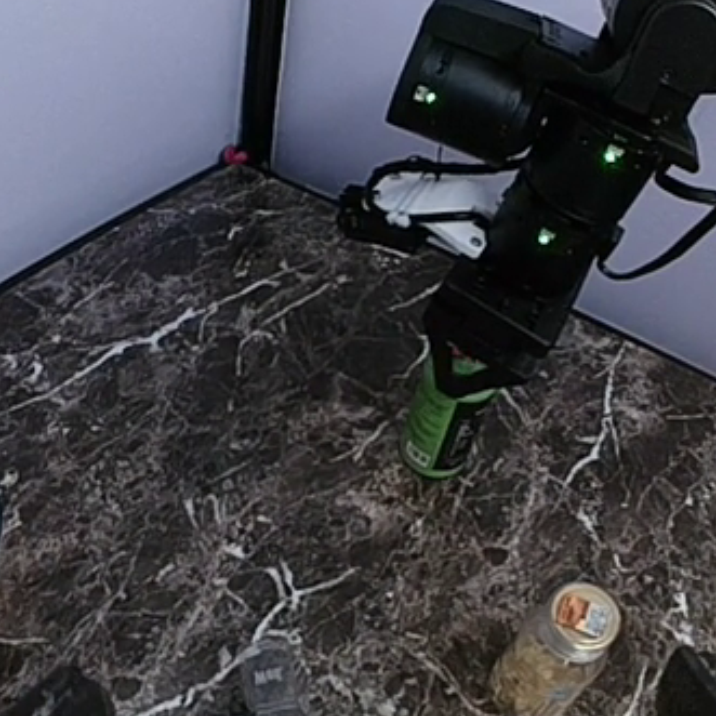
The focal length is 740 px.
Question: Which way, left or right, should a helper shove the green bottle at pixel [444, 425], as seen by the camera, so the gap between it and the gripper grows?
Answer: right

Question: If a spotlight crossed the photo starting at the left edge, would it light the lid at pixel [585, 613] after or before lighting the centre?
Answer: after

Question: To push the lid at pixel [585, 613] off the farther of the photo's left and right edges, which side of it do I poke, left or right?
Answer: right

